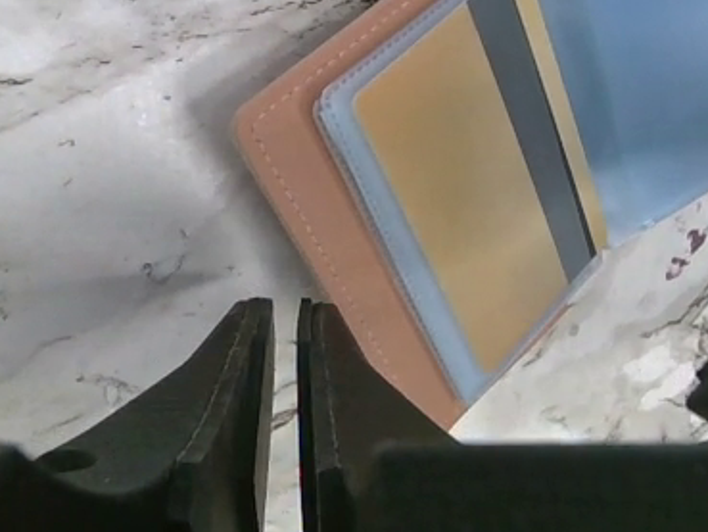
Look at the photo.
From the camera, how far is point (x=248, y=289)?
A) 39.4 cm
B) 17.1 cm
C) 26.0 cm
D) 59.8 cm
B

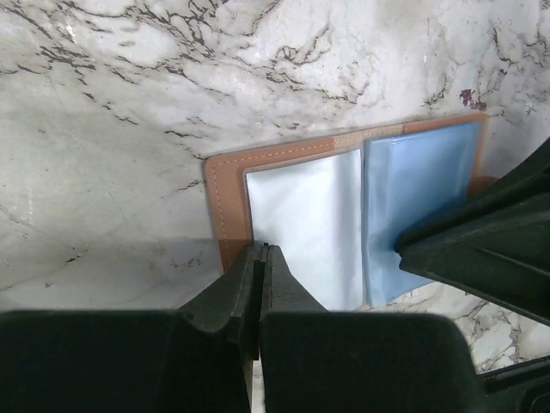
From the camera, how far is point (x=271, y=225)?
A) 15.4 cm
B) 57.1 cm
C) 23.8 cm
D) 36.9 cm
A

